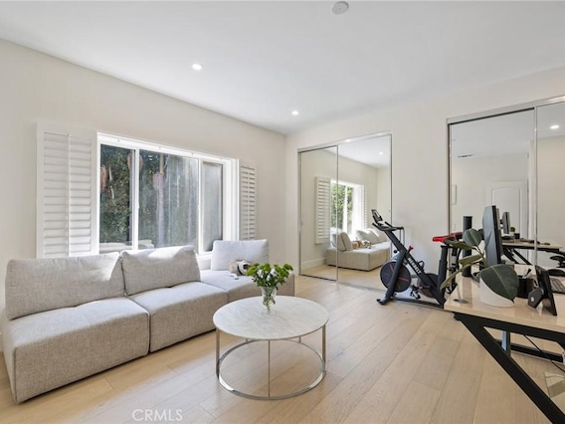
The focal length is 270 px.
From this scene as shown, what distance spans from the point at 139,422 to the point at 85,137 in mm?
2640

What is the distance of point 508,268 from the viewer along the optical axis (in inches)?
45.3

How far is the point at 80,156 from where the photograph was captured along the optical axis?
284 centimetres

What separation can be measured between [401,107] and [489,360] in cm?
323

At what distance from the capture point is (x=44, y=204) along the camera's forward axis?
2.64 m

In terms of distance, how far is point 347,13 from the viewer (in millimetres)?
2089

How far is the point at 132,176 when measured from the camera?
3435 mm

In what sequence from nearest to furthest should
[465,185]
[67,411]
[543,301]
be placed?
[543,301] → [67,411] → [465,185]

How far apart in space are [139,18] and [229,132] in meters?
2.23

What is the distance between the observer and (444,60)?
2698 mm

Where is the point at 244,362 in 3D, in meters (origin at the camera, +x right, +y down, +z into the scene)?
(-0.31, 1.23, 2.23)

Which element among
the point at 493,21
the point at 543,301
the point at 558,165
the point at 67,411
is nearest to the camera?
the point at 543,301

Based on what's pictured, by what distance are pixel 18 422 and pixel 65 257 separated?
54.2 inches

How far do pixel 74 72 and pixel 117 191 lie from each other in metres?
1.28

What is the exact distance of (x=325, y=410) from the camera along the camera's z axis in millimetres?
1675

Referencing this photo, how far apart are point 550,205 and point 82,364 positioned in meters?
4.61

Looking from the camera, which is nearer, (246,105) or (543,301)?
(543,301)

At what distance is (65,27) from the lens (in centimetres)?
231

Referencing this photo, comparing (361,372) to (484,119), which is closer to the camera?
(361,372)

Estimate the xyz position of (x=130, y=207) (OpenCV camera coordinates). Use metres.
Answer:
(-1.84, -0.06, 3.40)

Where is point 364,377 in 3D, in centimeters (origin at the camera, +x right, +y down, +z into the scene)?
(61, 123, 199)

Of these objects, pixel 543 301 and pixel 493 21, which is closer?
pixel 543 301

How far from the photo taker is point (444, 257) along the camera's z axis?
3.24 meters
